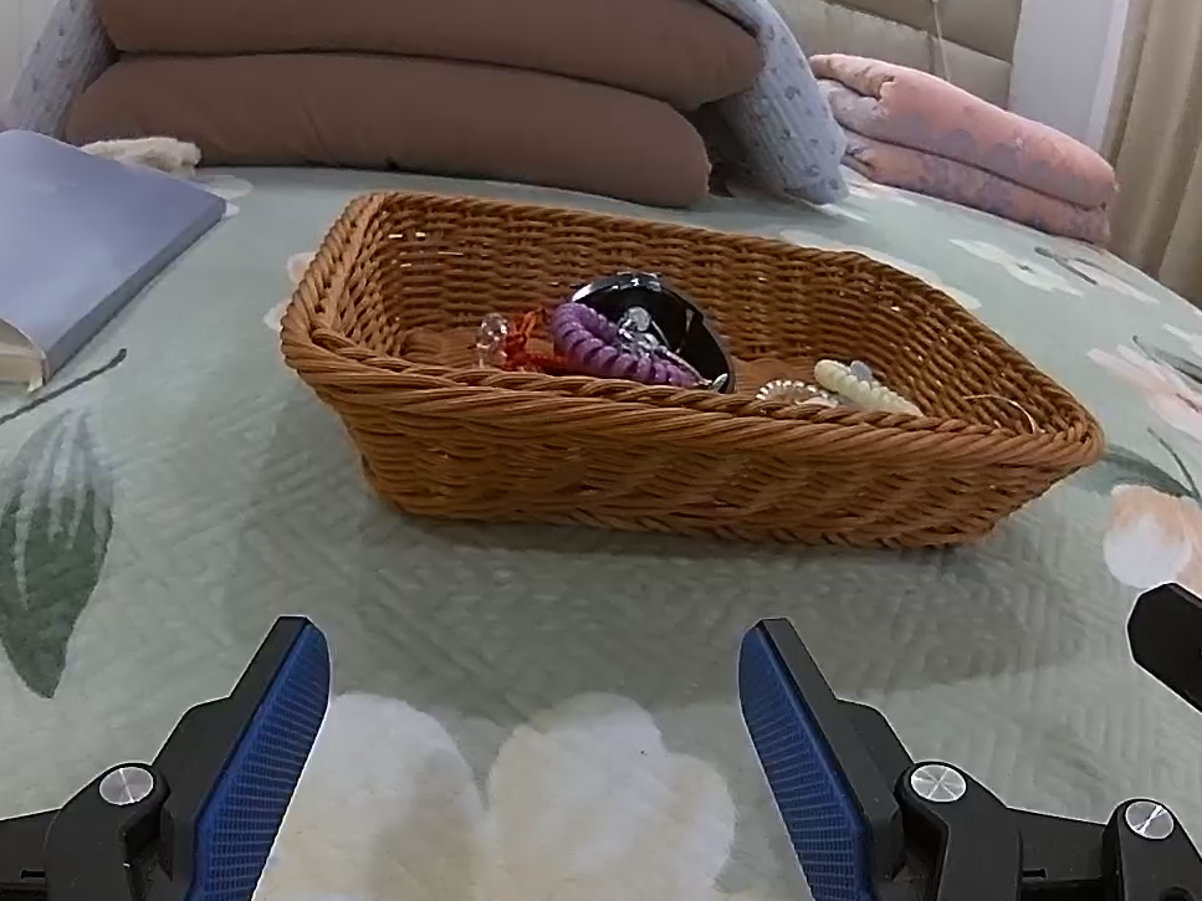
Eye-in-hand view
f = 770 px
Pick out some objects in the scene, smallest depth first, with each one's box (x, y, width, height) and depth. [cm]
purple coil hair tie: [551, 303, 150, 85], 22.9 cm
brown wicker basket: [281, 193, 822, 353], 29.4 cm
brown folded quilt: [65, 53, 645, 153], 62.4 cm
pink folded blanket: [810, 53, 305, 156], 114.3 cm
pink folded blanket: [845, 133, 264, 112], 119.7 cm

